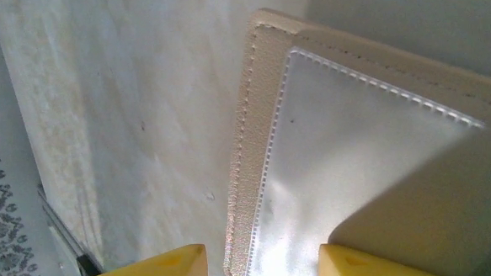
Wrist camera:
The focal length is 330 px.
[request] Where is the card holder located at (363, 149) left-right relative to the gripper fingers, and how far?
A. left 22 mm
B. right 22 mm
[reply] B.
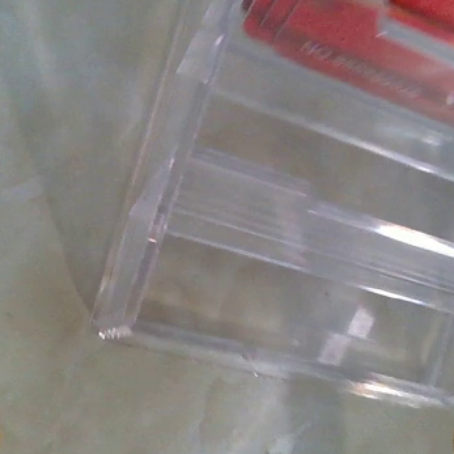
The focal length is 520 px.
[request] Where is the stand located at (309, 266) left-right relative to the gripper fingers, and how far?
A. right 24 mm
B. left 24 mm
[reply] A.
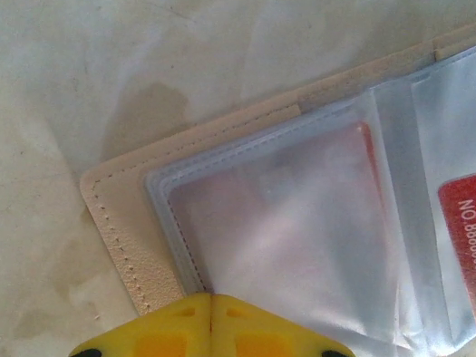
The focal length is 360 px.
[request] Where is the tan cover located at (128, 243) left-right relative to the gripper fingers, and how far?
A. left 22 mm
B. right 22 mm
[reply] A.
